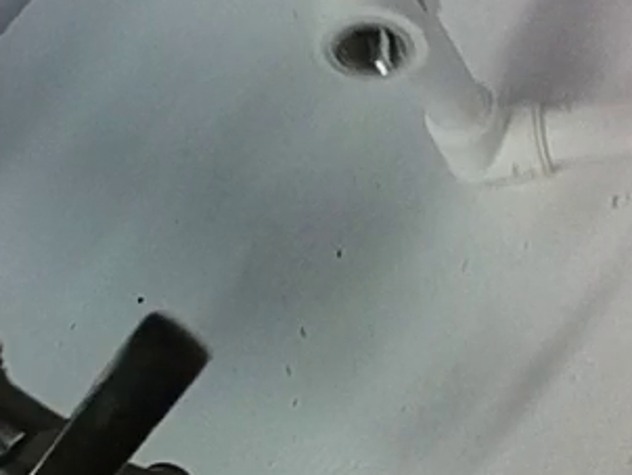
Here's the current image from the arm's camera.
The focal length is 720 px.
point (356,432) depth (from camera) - 12.7in.
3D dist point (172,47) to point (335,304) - 10.2in.
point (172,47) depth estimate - 20.2in.
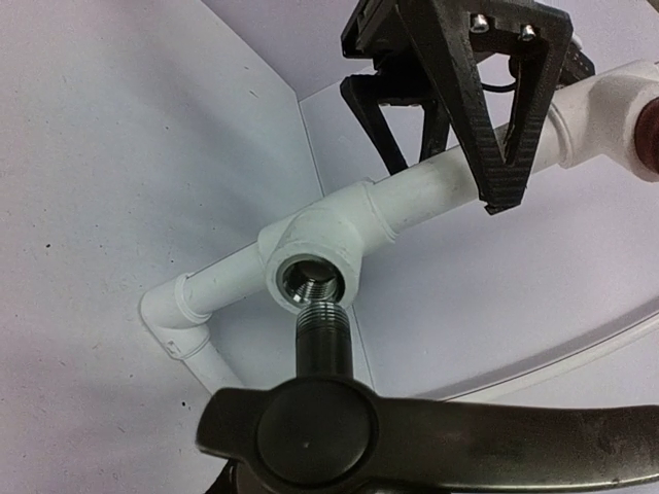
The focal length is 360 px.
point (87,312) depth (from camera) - 7.2in.
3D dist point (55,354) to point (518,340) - 22.9in.
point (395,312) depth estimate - 23.5in.
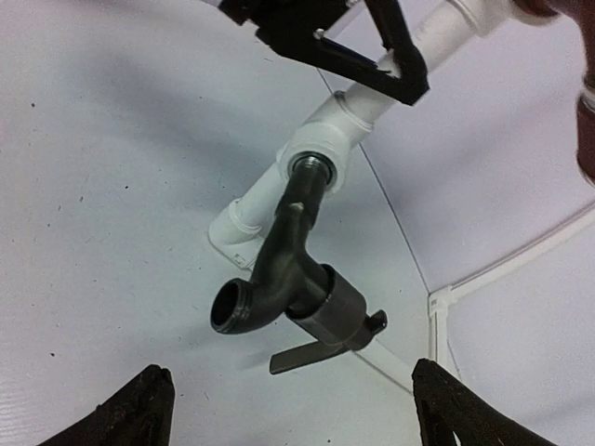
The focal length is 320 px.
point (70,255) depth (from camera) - 7.8in.
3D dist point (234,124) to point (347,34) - 21.4in.
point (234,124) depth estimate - 15.9in.
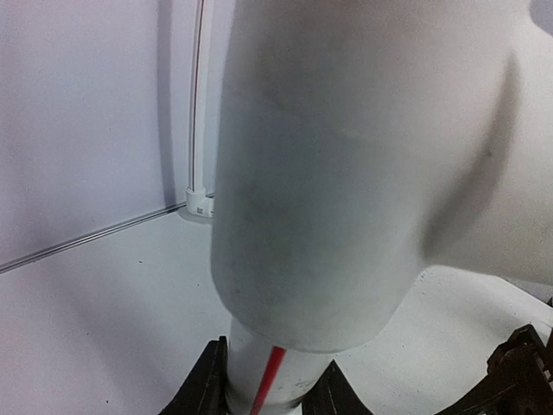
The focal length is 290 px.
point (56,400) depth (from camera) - 7.9in.
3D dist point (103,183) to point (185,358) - 13.3in.
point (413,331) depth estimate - 13.4in.
